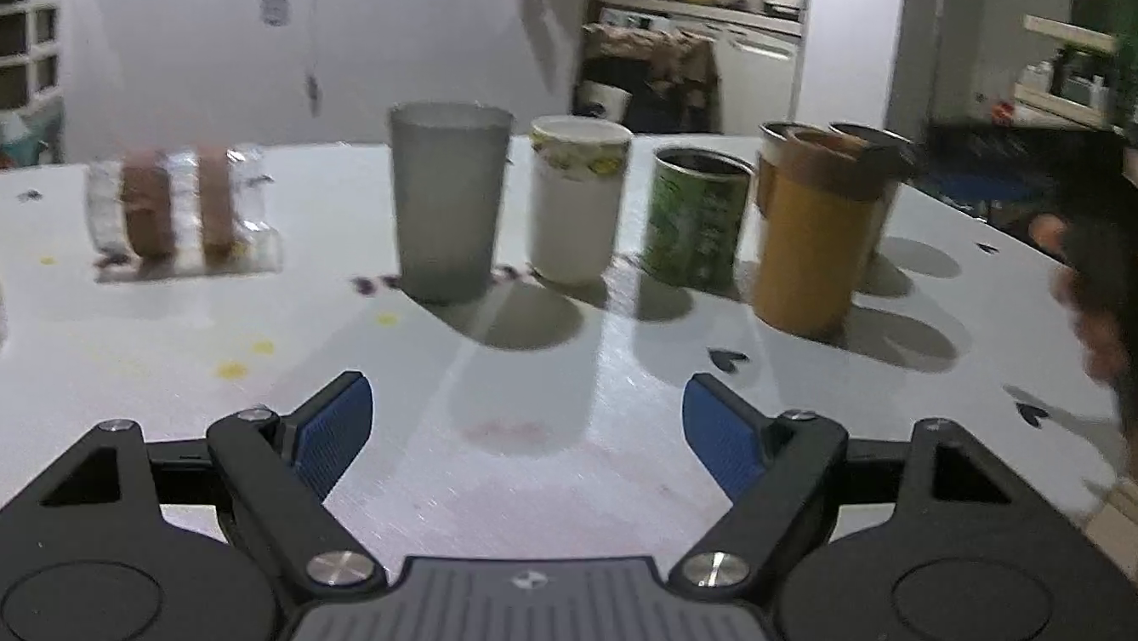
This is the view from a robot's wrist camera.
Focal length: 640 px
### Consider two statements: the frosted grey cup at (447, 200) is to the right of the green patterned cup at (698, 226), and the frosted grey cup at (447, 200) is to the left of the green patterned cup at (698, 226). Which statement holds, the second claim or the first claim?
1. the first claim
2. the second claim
2

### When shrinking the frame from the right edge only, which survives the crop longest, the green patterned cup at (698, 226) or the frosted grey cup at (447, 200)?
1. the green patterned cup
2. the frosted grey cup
2

